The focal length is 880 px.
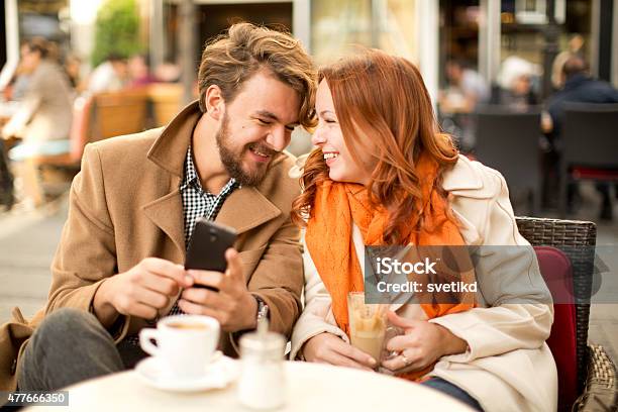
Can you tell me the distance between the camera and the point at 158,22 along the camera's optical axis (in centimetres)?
1327

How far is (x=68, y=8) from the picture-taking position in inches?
505

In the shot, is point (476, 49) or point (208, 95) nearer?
point (208, 95)

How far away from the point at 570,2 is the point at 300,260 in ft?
36.6

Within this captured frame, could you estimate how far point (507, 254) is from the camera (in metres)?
2.15

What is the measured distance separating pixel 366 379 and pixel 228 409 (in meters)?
0.27

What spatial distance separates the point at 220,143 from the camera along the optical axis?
7.88ft

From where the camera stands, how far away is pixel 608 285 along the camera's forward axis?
8.07ft

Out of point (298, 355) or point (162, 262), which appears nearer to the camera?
point (162, 262)

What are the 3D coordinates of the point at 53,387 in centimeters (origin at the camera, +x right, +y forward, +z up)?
(-53, 181, -37)

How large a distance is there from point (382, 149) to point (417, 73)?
23cm

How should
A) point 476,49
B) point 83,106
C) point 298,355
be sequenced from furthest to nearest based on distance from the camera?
point 476,49
point 83,106
point 298,355

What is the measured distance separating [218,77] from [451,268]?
864mm

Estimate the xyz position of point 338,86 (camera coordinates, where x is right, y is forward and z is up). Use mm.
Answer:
(74, 2184, 298)

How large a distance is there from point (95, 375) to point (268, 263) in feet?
2.23

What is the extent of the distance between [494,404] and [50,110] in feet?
20.2

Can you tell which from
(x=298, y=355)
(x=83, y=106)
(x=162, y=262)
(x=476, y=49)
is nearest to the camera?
(x=162, y=262)

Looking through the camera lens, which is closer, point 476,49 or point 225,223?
point 225,223

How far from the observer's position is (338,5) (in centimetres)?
1126

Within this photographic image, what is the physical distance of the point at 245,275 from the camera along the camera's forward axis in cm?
229

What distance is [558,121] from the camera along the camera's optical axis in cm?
771

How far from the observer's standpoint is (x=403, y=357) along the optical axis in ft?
6.63

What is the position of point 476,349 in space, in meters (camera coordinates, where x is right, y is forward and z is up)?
(0.38, 2.02, -0.33)
